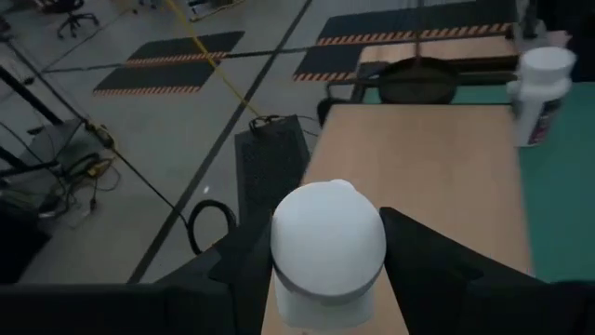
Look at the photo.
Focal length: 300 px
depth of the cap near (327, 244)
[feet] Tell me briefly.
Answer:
The estimated depth of the cap near (327, 244) from the camera is 0.3ft.
